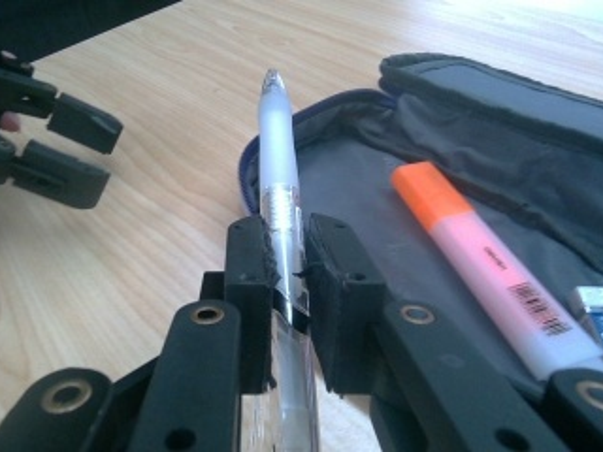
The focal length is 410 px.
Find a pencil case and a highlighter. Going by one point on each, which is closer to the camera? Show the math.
Pencil case: pixel (541, 151), depth ≈ 20.5 cm
Highlighter: pixel (553, 345), depth ≈ 14.9 cm
Depths: 14.9 < 20.5
Closer to the camera: highlighter
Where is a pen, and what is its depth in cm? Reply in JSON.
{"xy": [293, 368], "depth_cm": 8.3}
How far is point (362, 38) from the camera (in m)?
0.367
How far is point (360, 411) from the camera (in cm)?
16.0
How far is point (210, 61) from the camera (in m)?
0.359
